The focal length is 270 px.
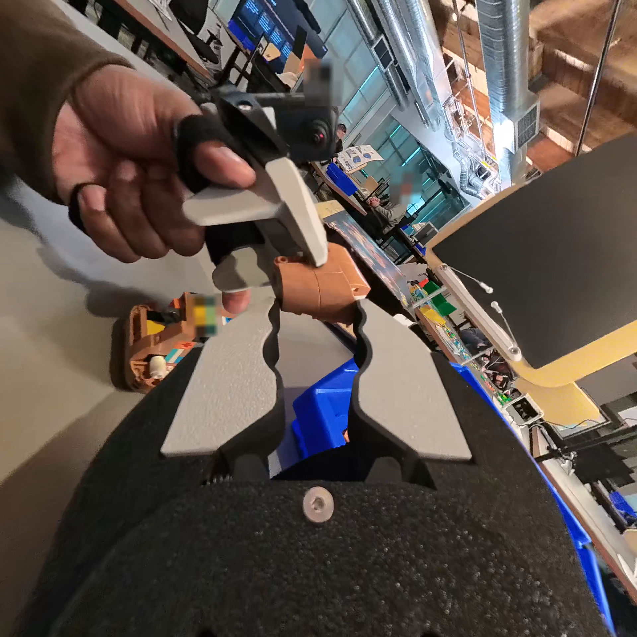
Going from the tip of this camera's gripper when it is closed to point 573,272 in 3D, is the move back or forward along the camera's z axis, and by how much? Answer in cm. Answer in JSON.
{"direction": "forward", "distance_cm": 30.3}

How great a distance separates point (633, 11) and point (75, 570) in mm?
4548

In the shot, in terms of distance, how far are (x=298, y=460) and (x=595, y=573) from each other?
0.28m

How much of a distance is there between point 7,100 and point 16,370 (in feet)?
0.44

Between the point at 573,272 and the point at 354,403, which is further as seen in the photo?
the point at 573,272

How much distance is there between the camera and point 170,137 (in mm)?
146

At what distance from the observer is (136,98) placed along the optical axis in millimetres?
140

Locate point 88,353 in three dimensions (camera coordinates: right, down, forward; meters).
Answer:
(-0.134, 0.020, 0.156)

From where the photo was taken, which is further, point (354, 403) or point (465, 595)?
point (354, 403)

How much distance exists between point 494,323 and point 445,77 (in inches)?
253.95

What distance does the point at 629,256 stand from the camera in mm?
428

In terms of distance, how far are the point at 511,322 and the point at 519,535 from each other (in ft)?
1.68

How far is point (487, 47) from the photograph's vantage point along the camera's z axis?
2.77 metres

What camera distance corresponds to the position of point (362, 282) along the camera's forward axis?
13.4 centimetres

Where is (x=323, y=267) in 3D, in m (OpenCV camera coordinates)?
(0.002, -0.025, 0.132)

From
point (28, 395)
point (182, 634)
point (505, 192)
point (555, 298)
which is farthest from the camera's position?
point (505, 192)

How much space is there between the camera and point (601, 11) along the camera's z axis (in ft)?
8.11

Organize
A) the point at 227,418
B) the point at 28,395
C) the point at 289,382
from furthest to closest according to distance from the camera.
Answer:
the point at 289,382, the point at 28,395, the point at 227,418

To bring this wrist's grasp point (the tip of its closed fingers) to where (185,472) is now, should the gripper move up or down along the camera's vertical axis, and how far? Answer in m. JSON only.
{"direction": "down", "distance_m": 0.042}

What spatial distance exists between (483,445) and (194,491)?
0.07m

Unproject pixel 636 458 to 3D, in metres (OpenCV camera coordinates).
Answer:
(3.364, 1.478, 2.824)

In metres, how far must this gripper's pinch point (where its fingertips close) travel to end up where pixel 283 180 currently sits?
0.06

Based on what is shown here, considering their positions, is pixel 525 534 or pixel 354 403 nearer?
pixel 525 534

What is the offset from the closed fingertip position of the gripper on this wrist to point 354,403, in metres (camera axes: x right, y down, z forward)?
(0.011, 0.032, -0.070)

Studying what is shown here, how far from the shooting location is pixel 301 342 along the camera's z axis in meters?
0.32

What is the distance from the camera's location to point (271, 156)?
132 millimetres

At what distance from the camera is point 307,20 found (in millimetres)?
4499
